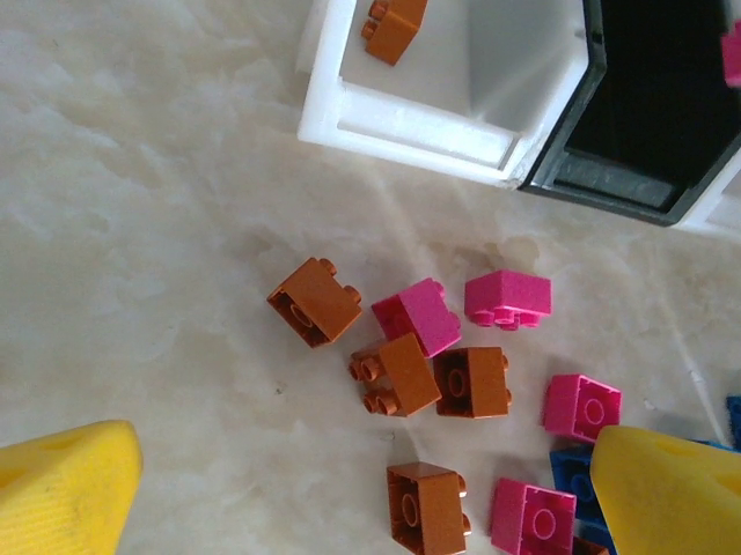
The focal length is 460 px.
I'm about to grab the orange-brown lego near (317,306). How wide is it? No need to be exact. About 3 centimeters across.
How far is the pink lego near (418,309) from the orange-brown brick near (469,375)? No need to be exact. Around 4 centimeters, point to point.
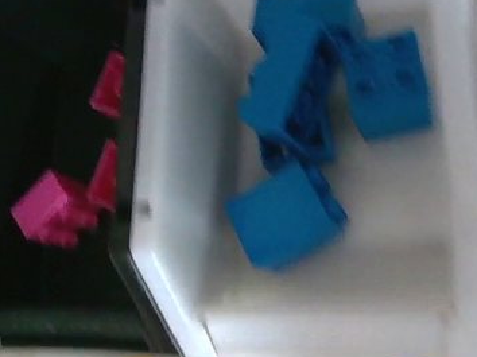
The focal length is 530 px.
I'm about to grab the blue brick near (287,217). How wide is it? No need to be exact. About 4 centimeters across.
